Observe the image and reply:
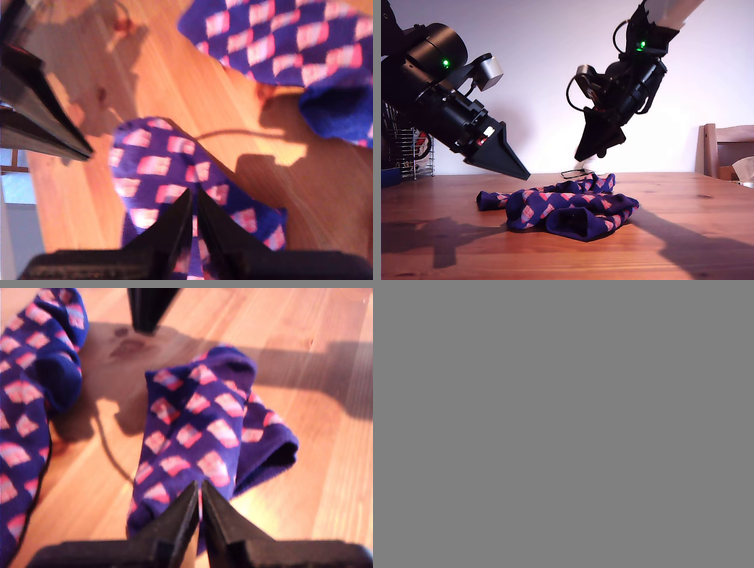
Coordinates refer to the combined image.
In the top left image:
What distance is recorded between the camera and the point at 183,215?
10.1 cm

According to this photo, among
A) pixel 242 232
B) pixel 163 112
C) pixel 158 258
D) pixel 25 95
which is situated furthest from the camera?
pixel 163 112

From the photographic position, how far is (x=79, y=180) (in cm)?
29.8

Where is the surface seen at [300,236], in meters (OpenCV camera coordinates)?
(0.078, 0.068, 0.188)

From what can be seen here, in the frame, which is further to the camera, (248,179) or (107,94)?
(107,94)

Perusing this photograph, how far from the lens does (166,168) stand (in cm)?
22.0

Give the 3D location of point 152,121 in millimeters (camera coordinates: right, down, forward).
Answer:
(-35, -16, 240)

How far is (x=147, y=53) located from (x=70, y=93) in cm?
11.9

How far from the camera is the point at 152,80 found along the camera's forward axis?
10.84 inches

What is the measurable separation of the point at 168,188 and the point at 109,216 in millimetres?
94

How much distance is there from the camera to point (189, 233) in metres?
0.110

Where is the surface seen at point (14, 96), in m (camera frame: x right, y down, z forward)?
(-0.113, -0.028, 0.171)

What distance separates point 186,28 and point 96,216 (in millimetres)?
207

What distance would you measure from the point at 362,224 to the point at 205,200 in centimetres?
12.4

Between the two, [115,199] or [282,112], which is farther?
[115,199]

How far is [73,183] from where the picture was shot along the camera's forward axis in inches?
11.89

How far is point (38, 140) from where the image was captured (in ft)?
0.602

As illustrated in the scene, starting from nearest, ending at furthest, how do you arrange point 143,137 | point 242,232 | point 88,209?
point 242,232, point 143,137, point 88,209

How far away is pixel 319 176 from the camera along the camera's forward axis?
0.189 metres

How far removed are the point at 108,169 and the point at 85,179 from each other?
0.034 metres

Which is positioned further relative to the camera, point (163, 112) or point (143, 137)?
point (163, 112)

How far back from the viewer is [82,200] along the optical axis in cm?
29.1

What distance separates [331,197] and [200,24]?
0.573ft
